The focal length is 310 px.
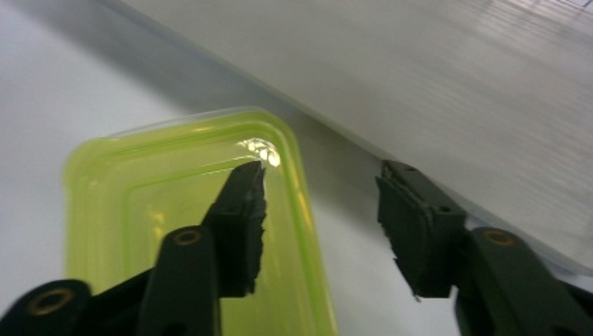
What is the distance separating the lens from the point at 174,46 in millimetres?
222

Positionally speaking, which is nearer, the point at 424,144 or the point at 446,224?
the point at 446,224

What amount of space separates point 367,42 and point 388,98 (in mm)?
41

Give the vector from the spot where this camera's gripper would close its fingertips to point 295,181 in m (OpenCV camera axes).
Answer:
(-0.009, 0.002, 0.073)

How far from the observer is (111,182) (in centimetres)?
19.4

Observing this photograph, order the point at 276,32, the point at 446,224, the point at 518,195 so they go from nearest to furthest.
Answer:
the point at 446,224, the point at 518,195, the point at 276,32

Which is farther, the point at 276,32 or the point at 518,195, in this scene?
the point at 276,32

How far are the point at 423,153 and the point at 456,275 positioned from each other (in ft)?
0.370

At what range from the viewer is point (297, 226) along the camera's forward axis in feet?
0.593

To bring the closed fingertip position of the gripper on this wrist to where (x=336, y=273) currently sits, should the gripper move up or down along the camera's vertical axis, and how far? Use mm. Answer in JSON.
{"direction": "down", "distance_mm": 54}

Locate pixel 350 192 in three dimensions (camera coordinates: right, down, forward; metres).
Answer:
(0.033, 0.015, 0.186)

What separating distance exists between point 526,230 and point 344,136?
0.110 meters

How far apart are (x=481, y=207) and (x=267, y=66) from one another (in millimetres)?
152

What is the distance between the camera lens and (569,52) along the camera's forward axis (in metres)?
0.186

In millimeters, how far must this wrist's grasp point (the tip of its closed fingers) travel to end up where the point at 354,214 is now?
78

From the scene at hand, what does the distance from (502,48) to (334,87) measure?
108 millimetres

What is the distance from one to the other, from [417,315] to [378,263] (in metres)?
0.034

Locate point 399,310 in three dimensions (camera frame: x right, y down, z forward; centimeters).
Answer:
(5.7, 7.9, 16.8)

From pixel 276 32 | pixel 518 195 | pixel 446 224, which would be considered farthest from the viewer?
pixel 276 32

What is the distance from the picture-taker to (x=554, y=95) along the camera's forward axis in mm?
179

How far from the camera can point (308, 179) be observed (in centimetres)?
19.0

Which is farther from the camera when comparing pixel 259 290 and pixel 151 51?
pixel 151 51

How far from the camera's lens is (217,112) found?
20.6cm

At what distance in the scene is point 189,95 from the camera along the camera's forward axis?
21.1 cm

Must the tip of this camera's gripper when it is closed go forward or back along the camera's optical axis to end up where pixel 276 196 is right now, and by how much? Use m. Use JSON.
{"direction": "forward", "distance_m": 0.073}

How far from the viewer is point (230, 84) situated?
211 mm

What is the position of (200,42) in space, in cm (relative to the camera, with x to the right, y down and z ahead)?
(-6.4, -8.4, 20.4)
